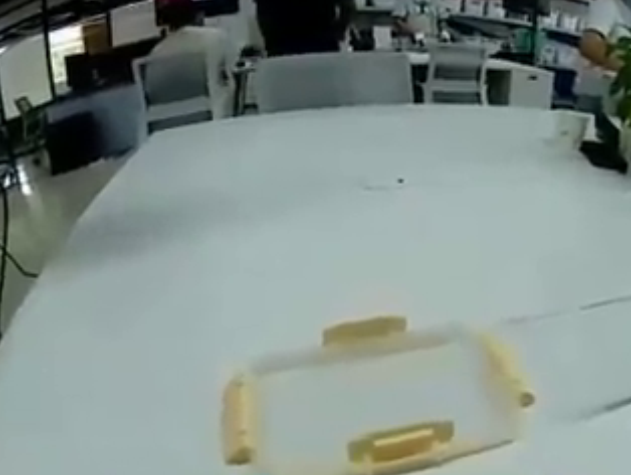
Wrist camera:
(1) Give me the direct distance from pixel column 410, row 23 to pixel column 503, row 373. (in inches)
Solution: 187.4 in
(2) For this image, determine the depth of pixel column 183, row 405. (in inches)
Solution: 10.9 in
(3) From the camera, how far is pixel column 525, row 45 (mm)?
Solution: 3682 mm
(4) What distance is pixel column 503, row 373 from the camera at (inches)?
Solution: 10.4 in
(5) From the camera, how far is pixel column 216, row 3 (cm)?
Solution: 294.0 cm
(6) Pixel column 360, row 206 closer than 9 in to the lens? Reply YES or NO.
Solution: NO
